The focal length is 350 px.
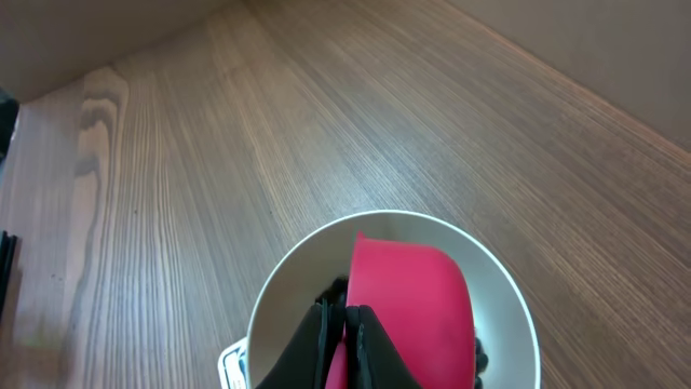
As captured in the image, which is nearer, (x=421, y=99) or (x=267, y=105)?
(x=421, y=99)

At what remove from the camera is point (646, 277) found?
0.275 m

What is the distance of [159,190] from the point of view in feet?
1.535

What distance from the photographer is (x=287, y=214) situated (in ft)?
1.290

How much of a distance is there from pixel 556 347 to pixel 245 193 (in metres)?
0.344

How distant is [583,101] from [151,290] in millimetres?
518

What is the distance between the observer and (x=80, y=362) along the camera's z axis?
0.352 metres

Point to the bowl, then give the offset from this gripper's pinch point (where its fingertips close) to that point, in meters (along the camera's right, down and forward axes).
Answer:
(283, 297), offset (-0.041, 0.039, 0.153)

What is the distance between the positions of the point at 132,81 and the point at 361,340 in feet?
2.455

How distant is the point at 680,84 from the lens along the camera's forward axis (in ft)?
0.999

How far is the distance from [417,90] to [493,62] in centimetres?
10.5

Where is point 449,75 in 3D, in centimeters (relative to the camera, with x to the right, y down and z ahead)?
(14.1, -15.5, 45.7)

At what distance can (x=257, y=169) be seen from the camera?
444 mm

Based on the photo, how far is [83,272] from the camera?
1.377 feet

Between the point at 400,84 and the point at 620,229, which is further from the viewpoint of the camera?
the point at 400,84

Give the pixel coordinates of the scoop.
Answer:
[416, 308]

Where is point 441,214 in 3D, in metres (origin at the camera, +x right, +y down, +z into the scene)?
(0.098, 0.021, 0.348)

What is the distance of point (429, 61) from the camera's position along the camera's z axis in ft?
1.586

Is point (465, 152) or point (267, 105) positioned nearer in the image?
point (465, 152)
